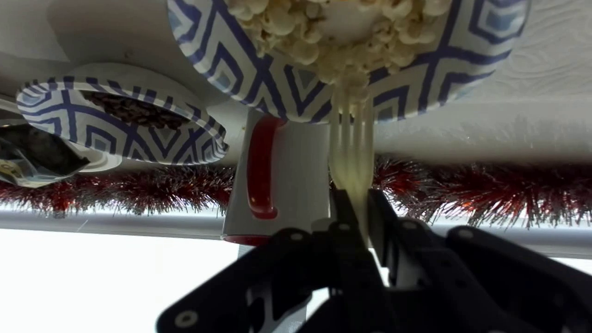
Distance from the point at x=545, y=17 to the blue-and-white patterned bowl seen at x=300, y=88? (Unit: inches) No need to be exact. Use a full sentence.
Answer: The distance from the blue-and-white patterned bowl seen at x=300, y=88 to the point at x=545, y=17 is 5 inches.
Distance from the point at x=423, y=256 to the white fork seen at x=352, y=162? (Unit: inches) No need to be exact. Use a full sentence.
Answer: The distance from the white fork seen at x=352, y=162 to the point at x=423, y=256 is 3 inches.
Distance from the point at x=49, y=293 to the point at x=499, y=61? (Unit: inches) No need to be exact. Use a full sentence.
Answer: The distance from the point at x=499, y=61 to the point at x=49, y=293 is 31 inches.
